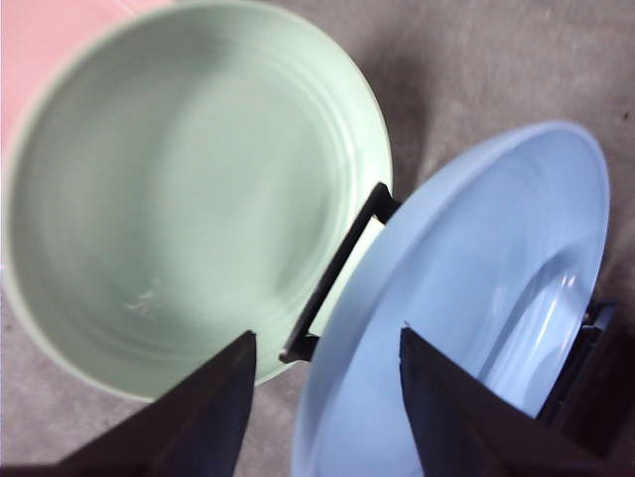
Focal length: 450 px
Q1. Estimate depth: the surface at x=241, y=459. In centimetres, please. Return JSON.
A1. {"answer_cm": 29.0}

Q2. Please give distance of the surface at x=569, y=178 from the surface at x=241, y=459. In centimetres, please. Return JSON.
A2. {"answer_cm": 25.1}

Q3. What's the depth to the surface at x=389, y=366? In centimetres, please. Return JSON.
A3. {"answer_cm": 16.9}

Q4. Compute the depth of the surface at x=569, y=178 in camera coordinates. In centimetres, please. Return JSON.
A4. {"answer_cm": 18.9}

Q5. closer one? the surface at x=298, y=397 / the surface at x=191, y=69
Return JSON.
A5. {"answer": "surface at x=191, y=69"}

